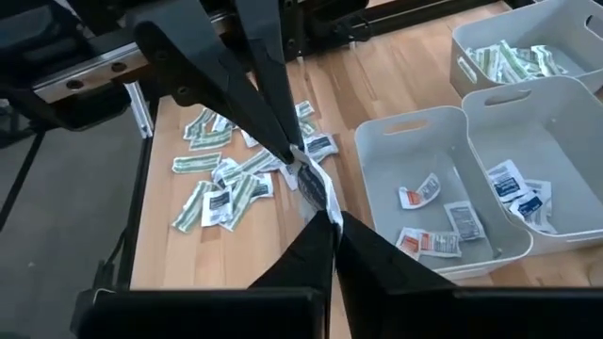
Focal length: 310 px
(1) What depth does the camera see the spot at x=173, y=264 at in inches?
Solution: 16.5 inches
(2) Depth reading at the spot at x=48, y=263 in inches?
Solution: 58.4 inches
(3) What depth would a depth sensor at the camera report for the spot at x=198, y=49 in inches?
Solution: 4.9 inches
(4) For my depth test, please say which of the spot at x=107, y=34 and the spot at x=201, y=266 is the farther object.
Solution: the spot at x=201, y=266
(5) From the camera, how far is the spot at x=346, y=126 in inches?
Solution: 19.6 inches
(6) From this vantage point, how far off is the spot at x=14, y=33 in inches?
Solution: 4.5 inches
